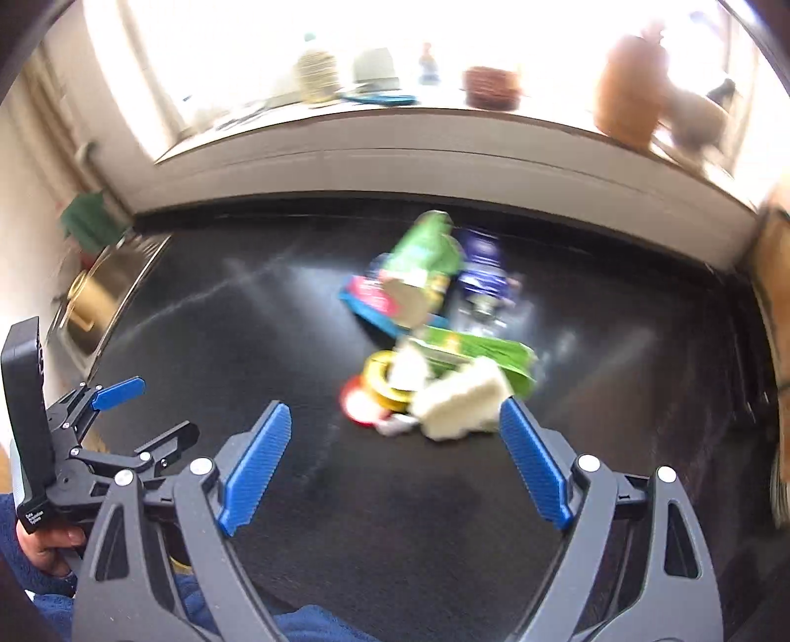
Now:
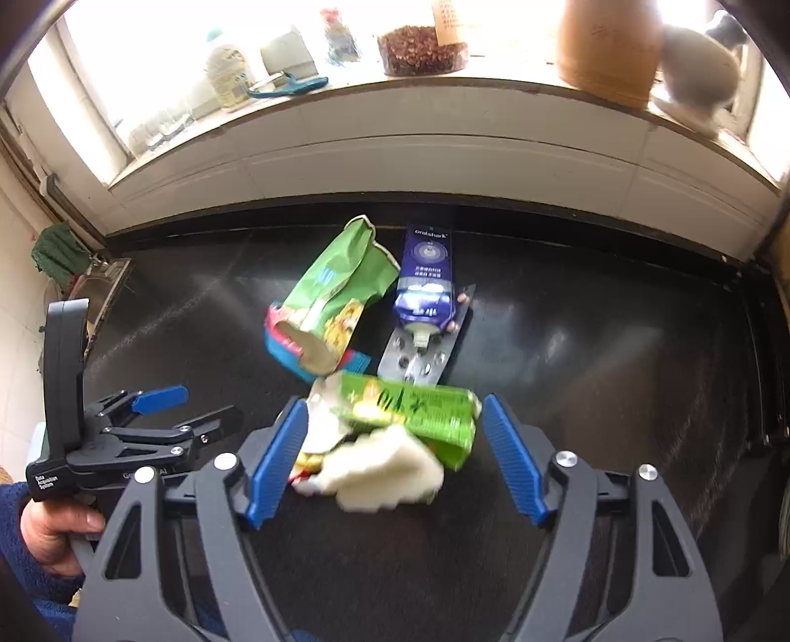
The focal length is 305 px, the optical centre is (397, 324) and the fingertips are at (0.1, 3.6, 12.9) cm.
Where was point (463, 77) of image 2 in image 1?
[526, 116]
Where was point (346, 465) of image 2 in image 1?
[449, 391]
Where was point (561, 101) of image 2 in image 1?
[592, 143]
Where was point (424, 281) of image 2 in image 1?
[484, 267]
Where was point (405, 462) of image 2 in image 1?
[495, 386]
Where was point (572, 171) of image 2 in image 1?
[594, 194]
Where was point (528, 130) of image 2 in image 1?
[566, 161]
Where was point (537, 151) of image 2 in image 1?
[571, 177]
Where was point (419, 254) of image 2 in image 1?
[478, 247]
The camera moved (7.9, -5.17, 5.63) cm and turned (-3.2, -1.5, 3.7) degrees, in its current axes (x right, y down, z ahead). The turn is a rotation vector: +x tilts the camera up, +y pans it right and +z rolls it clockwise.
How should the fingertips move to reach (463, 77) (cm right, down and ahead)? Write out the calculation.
Match in image 1: (526, 116)
Lens distortion: too large to triangulate
Depth by eye ~ 18.4 cm
Right of the camera ~ 5.5 cm
Down from the camera ~ -20.3 cm
Offset = (right, down, depth) - fingertips = (5.5, -20.3, 18.4) - (0.1, 3.6, 12.9) = (5.4, -23.9, 5.5) cm
Is that point where the fingertips would close? no
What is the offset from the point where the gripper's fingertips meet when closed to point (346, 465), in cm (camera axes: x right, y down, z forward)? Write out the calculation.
Match in image 1: (449, 391)
Lens distortion: small
Corrected for the turn = (449, 391) rotated by (3.2, 1.5, -3.7) degrees = (460, 370)
Parallax in x = 460 - 346 = 114 px
Pixels from centre = 460 - 397 = 63 px
Depth = (focal length * move right - pixels from centre * move ahead) / parallax = (305 * 7.9 - 63 * 5.63) / 114 = (2409.5 - 354.69) / 114 = 2054.81 / 114 = 18.0 cm
Right of the camera ~ -3.3 cm
Down from the camera ~ 9.1 cm
Offset = (right, down, depth) - fingertips = (-3.3, 9.1, 18.0) - (0.1, 3.6, 12.9) = (-3.4, 5.5, 5.1) cm
Is that point where the fingertips would close? no
